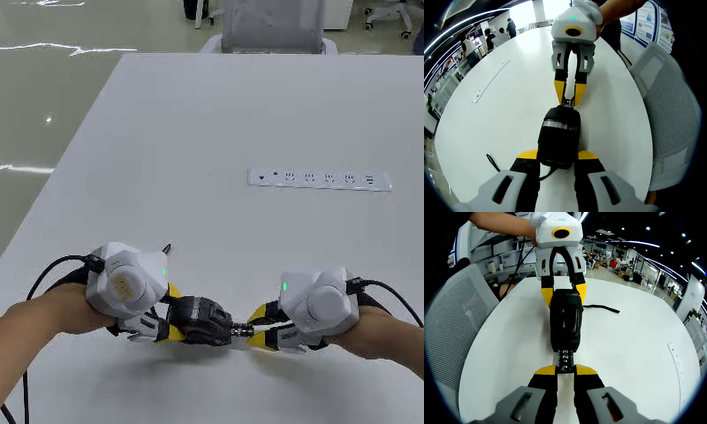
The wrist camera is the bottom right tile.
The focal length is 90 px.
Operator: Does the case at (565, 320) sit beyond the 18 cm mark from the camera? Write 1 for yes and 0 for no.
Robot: 0
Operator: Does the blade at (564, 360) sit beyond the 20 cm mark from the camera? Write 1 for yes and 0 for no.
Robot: 0
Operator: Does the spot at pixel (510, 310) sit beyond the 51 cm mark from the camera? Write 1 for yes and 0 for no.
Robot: 0
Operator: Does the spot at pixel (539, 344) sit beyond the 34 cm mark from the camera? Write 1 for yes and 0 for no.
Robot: 0
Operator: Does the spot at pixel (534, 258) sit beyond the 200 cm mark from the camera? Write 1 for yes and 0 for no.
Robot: 0
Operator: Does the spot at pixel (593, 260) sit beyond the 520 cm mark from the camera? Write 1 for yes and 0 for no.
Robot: 0
